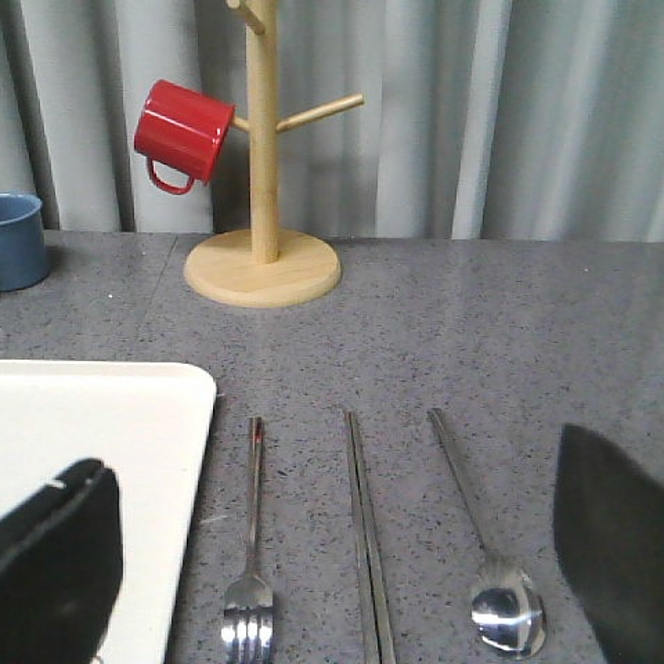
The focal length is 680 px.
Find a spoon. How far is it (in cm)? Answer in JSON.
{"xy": [506, 602], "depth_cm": 34.9}
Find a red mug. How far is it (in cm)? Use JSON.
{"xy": [184, 125], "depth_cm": 56.6}
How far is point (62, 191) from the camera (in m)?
0.705
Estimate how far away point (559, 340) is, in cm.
56.9
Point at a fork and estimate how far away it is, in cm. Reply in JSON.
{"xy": [245, 632], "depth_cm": 32.9}
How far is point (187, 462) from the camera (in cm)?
42.7
